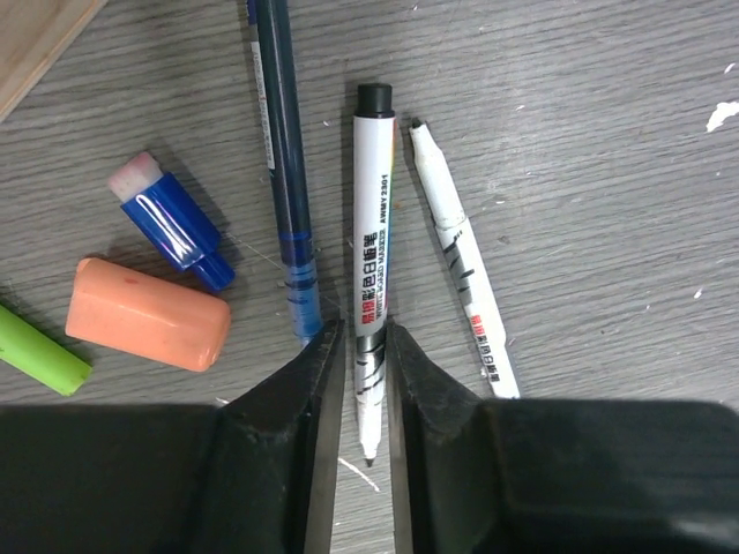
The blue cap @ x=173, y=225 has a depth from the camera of 0.117 meters.
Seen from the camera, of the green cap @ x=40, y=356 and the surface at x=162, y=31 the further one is the green cap @ x=40, y=356.
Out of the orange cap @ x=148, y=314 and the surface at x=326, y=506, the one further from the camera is the orange cap @ x=148, y=314.
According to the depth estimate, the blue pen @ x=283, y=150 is 0.115 meters from the camera.
